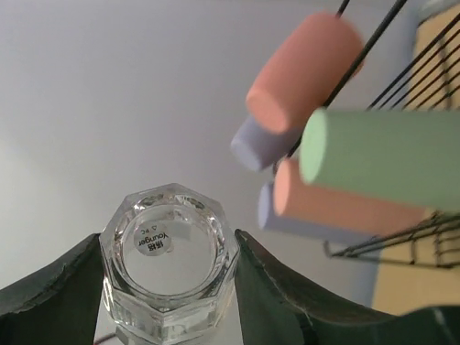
- The salmon-pink tumbler at x=312, y=59 — depth? Tell me briefly.
- Depth: 31.5 cm.
- How much is the width of the salmon-pink tumbler at x=312, y=59? Tell me briefly.
- Maybe 6.2 cm.
